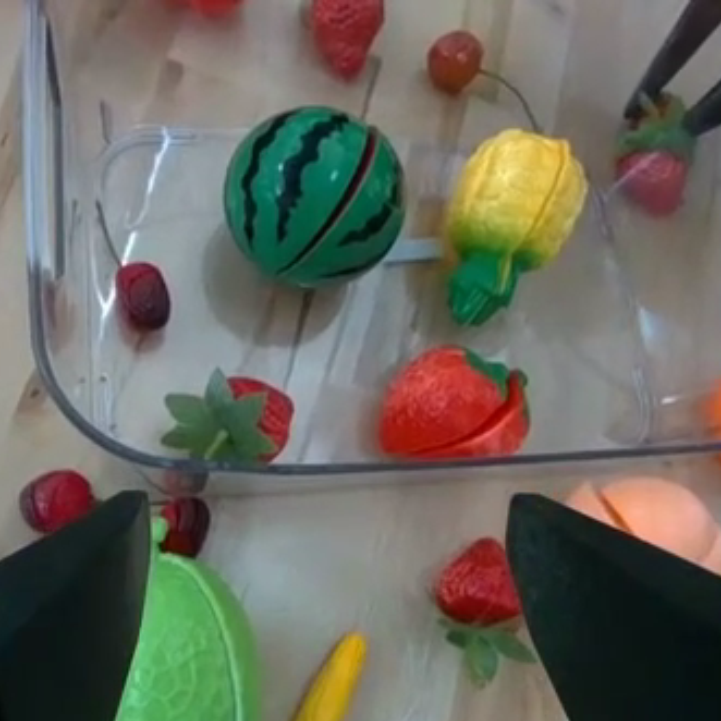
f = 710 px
Answer true or false: the striped watermelon is to the left of the lime green fruit at pixel <190, 700>.
false
After turning this image 90 degrees to the left, is the lime green fruit at pixel <190, 700> in the bottom or top half?
bottom
To drag a selection box from the center of the striped watermelon to the center of the lime green fruit at pixel <190, 700> in top-origin pixel coordinates, would the y displacement be negative or positive?
positive
